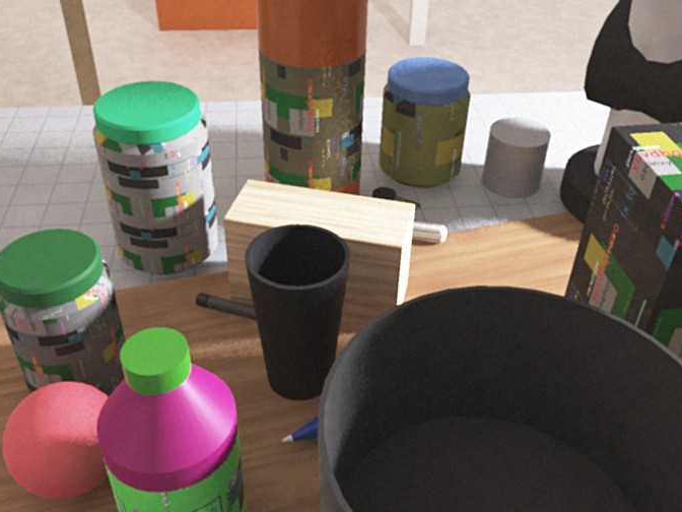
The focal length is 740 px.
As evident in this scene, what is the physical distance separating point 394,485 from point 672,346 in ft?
0.629

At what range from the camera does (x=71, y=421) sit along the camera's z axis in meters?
0.411

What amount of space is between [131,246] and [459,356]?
285mm

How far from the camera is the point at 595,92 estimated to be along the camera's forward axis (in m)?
0.624

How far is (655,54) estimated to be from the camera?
22.49 inches

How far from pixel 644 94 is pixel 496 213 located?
16.6 centimetres

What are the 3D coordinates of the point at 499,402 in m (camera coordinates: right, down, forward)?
(0.104, 0.096, 0.482)

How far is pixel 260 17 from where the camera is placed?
1.862ft

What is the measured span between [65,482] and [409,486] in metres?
0.199

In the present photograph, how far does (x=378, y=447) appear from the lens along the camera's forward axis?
0.471 m

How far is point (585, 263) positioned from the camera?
50.7 cm

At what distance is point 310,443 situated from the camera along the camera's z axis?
478 mm

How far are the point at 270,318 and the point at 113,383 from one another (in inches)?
5.06

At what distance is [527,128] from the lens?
0.702 m

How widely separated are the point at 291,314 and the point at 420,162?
0.300 m

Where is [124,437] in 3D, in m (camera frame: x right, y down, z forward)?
(-0.100, 0.083, 0.339)

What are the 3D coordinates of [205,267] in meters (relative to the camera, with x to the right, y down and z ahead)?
(-0.114, 0.010, 0.618)

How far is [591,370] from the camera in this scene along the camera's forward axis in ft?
1.426
